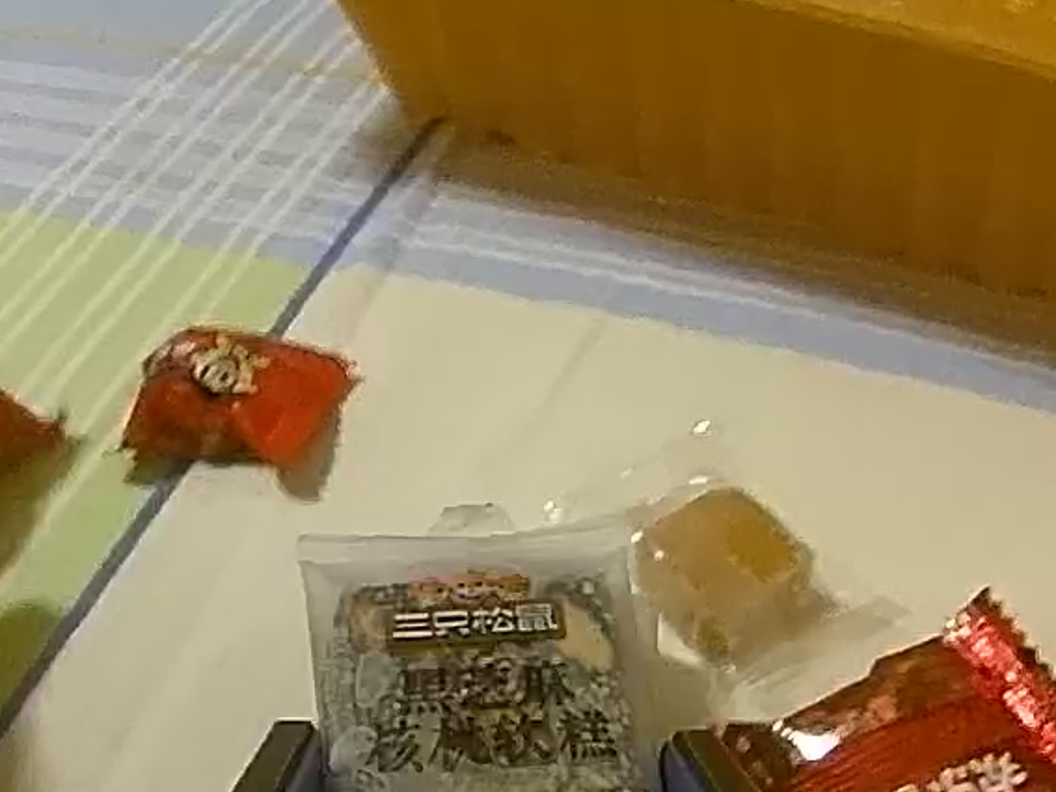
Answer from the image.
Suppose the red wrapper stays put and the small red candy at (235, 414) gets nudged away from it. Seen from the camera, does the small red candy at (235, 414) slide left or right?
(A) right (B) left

(B)

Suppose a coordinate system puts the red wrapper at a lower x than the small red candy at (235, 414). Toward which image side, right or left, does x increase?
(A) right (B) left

(B)

